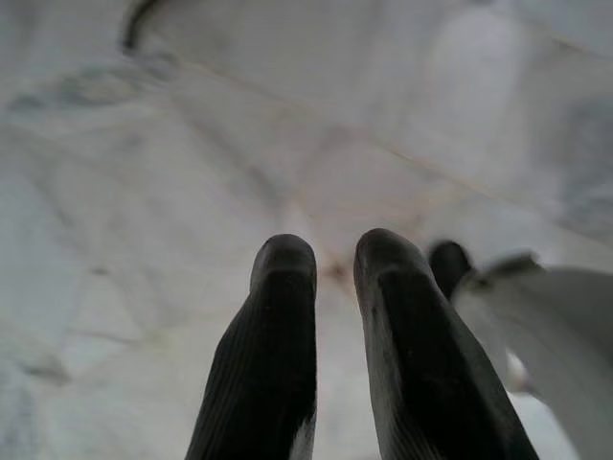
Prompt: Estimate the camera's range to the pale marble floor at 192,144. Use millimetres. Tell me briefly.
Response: Roughly 751 mm.

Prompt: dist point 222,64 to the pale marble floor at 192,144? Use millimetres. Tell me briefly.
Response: approx 164 mm

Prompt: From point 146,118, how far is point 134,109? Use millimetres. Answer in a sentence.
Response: That's roughly 32 mm.

